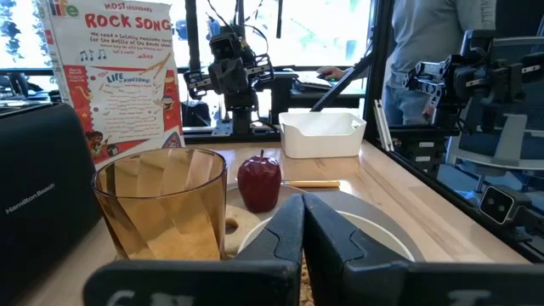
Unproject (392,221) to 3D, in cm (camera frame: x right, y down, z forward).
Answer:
(17.9, 10.0, 41.8)

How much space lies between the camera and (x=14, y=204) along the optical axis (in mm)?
260

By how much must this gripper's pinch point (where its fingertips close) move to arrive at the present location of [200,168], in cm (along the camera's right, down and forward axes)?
(-7.4, -0.8, 12.5)

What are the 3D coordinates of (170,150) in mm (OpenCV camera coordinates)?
(-89, -4, 235)

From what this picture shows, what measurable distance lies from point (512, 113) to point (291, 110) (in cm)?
128.2

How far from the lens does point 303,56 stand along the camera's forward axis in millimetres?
3615

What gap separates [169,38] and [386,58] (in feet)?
1.776

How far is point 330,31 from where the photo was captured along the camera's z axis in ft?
11.567

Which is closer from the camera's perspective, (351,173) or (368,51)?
(351,173)

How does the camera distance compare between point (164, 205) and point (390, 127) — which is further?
point (390, 127)

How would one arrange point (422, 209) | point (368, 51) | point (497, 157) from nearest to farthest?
1. point (422, 209)
2. point (368, 51)
3. point (497, 157)

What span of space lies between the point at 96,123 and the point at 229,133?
0.342 m

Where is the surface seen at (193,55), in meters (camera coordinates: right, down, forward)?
(-0.345, -0.425, 1.163)

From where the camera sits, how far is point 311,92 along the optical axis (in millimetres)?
1219

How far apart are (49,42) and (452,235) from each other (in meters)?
0.697

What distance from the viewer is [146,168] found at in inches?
8.84

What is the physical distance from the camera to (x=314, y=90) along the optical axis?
4.052ft

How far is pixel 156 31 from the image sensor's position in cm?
54.3

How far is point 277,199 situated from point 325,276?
372 millimetres

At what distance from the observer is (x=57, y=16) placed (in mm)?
440

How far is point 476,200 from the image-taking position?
0.466m

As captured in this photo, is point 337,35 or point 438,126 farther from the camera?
point 337,35

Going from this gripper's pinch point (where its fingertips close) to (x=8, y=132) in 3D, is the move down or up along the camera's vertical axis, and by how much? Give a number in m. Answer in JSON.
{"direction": "up", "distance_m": 0.042}

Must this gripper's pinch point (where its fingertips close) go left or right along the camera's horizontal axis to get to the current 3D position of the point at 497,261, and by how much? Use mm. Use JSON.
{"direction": "right", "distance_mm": 272}

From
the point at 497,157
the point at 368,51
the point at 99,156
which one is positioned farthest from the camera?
the point at 497,157

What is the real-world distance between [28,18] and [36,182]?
12.893ft

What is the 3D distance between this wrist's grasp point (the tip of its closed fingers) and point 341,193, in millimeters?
404
